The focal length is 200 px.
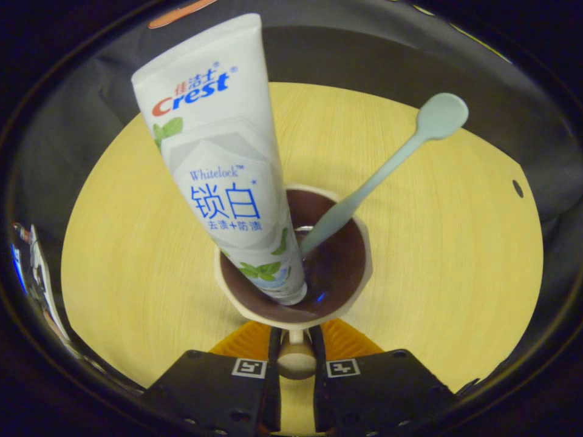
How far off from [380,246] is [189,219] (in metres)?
0.199

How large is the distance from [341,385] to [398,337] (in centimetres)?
15.2

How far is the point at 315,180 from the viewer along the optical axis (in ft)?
0.679

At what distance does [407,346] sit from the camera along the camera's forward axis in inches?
5.52

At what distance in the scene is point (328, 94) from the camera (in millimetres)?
265

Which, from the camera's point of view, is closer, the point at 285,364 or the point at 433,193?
the point at 285,364

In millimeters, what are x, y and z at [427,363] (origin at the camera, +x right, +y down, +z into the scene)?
(158, 183, 126)

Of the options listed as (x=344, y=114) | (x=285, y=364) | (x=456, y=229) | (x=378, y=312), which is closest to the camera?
(x=285, y=364)

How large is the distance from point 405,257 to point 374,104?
27.1 cm

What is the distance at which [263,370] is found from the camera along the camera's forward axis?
0.054m

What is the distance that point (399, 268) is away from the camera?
0.172 m

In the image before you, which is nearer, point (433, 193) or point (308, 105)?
point (433, 193)

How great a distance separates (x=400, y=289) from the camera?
164 millimetres

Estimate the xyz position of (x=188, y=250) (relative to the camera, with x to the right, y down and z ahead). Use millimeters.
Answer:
(-106, 35, 183)

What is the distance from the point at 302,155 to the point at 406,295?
0.204 metres

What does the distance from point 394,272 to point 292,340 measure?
0.436 ft

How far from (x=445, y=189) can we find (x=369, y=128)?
0.136 metres

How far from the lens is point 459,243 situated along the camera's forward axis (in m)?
0.176

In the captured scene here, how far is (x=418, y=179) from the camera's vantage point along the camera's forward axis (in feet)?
0.676

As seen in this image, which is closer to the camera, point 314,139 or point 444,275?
point 444,275

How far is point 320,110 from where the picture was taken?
0.813 ft

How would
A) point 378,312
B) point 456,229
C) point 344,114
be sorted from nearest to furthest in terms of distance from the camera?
point 378,312 → point 456,229 → point 344,114

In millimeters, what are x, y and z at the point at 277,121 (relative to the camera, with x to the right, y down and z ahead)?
(-18, -150, 241)
